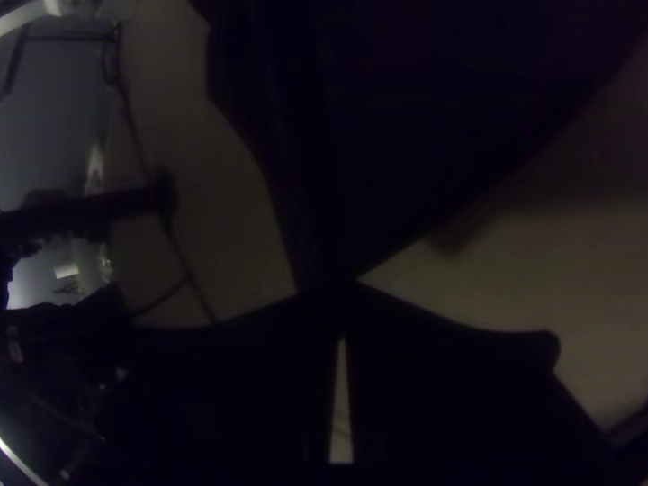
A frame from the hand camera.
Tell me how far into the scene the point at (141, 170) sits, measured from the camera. 12.3 inches.
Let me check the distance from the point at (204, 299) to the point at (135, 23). 14.8 inches.
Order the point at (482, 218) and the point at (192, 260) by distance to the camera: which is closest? The point at (482, 218).
